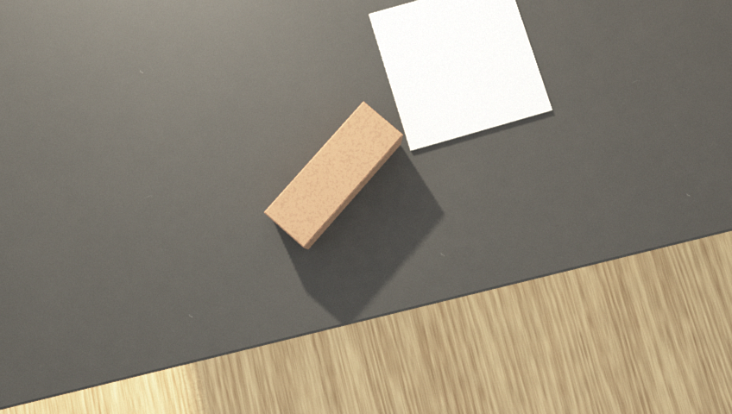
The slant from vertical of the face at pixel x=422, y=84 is 90°.
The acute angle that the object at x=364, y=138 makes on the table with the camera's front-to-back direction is 41°.
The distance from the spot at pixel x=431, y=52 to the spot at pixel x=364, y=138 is 3.6 inches.
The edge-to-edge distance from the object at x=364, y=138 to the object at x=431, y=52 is 0.2 inches.
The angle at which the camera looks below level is 83°.
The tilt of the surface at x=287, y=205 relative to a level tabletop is 0°.
